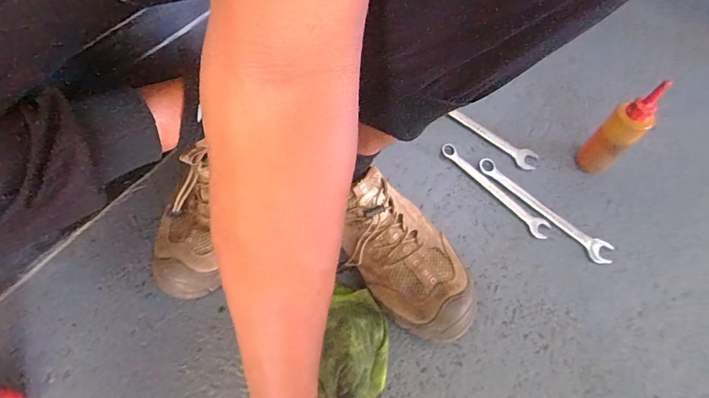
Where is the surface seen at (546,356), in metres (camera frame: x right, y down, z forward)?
(0.215, 0.176, 0.460)

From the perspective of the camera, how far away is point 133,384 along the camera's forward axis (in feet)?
1.42

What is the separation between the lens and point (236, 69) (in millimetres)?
206

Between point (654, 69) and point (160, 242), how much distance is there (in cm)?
79.8

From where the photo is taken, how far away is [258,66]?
0.20 m

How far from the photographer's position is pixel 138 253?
1.626 feet

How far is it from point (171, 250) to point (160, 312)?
3.10 inches

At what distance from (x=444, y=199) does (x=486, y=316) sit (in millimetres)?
157

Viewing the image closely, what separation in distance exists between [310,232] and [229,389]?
0.28 m

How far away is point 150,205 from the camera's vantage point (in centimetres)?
51.8

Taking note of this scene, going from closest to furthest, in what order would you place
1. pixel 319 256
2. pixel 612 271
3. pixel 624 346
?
1. pixel 319 256
2. pixel 624 346
3. pixel 612 271

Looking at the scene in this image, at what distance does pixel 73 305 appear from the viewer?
0.46 meters

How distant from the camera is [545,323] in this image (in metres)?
0.47

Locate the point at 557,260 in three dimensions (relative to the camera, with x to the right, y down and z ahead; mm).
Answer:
(254, 76, 510)

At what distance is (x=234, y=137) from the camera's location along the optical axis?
22.3cm

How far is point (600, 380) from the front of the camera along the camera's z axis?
0.45 metres

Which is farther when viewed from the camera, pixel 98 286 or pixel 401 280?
pixel 98 286

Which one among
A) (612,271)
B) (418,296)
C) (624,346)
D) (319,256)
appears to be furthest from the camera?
(612,271)

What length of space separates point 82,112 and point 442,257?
0.37 m

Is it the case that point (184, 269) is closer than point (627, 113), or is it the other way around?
point (184, 269)

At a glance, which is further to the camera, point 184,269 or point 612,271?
point 612,271

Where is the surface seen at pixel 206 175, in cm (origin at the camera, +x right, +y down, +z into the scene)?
(-16.3, -2.7, 44.9)

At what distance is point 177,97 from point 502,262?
415 millimetres
